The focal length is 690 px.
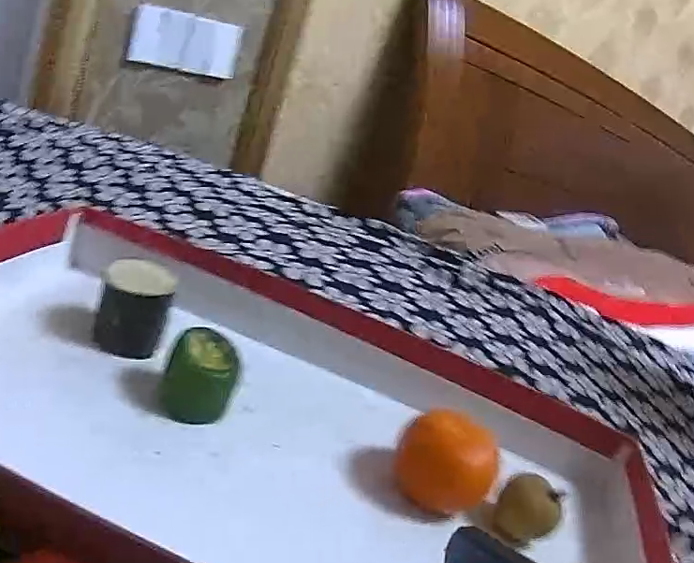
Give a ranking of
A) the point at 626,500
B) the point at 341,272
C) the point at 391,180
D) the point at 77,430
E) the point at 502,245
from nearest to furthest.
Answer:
the point at 77,430 → the point at 626,500 → the point at 341,272 → the point at 502,245 → the point at 391,180

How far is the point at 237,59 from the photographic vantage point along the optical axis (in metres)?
1.084

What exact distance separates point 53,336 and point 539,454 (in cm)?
23.9

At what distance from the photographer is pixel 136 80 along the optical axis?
1.004 meters

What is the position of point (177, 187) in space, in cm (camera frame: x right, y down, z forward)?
(-13.6, -7.8, 55.8)

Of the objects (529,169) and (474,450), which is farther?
(529,169)

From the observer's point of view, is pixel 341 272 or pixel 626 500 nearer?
pixel 626 500

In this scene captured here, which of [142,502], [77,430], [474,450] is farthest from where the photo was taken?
[474,450]

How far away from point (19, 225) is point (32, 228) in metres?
0.010

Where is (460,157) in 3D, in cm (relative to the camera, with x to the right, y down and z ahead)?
(22.3, -24.0, 133.2)

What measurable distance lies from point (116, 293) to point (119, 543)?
141 millimetres

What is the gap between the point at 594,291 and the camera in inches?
46.94

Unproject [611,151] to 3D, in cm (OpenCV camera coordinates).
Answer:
(67.5, -33.4, 166.4)

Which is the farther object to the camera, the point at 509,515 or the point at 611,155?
the point at 611,155

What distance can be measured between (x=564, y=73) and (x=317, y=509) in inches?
57.64

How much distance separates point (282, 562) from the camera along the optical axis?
0.217 metres

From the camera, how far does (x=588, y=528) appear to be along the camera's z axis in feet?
0.979

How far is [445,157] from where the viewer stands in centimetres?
130.2

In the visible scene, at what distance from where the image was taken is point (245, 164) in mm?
1165

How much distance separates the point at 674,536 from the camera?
0.323 meters

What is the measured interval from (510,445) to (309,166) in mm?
1010

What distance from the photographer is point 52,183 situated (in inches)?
19.42

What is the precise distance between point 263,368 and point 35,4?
875mm
